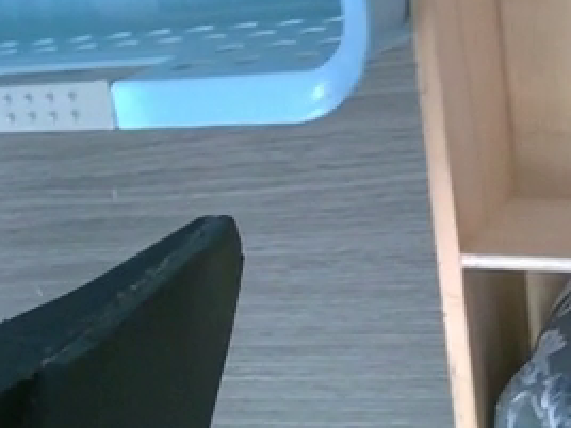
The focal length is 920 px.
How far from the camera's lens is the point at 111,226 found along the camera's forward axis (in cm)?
34.1

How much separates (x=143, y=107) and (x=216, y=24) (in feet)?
0.254

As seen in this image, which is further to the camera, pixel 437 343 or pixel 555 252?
pixel 437 343

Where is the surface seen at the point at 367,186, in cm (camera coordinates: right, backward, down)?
(2.6, -28.5, -0.9)

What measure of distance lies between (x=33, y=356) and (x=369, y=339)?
8.46 inches

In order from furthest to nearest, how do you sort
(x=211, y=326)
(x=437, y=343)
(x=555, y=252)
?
(x=437, y=343), (x=555, y=252), (x=211, y=326)

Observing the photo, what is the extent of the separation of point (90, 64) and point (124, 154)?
0.086m

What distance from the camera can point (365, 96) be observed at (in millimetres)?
276

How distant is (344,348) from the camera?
0.309 m

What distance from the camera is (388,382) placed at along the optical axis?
304 millimetres

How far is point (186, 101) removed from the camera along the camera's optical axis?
0.204 meters

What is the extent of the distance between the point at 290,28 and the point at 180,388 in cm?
13.9

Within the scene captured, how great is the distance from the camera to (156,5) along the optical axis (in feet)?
0.982

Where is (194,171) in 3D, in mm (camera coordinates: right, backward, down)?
(-28, -316, -15)

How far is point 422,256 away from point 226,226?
140 millimetres

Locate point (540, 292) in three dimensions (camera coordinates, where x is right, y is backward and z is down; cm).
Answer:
(7.2, -25.7, 2.3)

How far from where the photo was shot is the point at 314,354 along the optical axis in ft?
1.036

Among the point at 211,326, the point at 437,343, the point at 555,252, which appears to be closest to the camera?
the point at 211,326

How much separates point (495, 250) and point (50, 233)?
191 mm

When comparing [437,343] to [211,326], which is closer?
[211,326]

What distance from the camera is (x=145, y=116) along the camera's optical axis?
0.690 ft

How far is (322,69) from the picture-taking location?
18.6 centimetres
